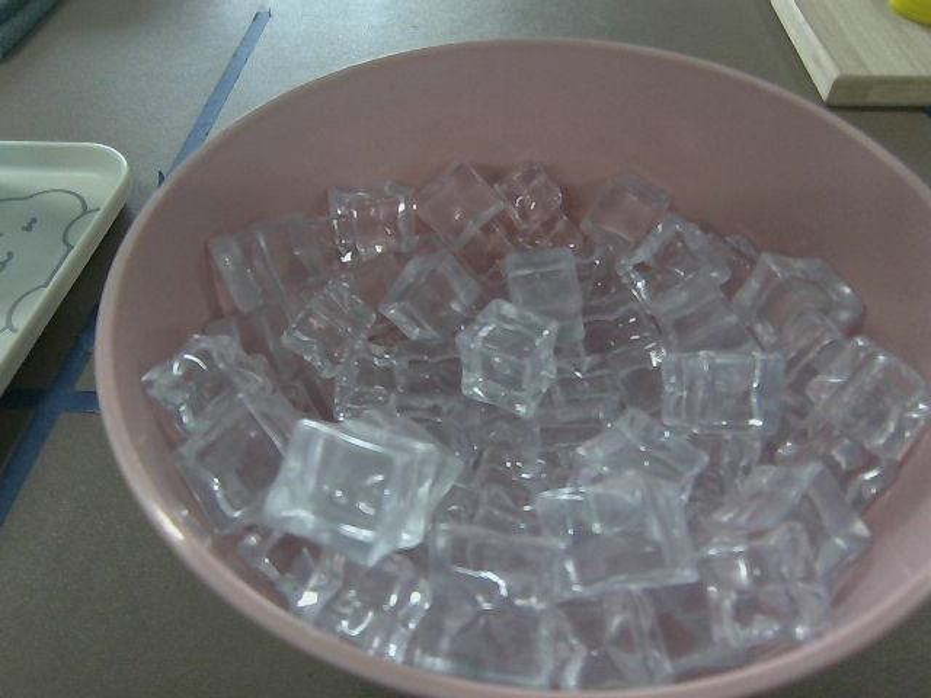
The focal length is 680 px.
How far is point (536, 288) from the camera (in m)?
0.207
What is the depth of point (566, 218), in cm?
24.6
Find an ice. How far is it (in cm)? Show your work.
Location: (505, 348)
Endpoints: (457, 337), (555, 376)
Size in pixels = sqrt((555 - 457)^2 + (376 - 337)^2) = 105 px
Actual size: about 3.0 cm
Distance = focal length * actual size / size in pixels = 680 * 3.0 / 105 = 19.4 cm
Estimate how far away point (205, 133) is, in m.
0.366
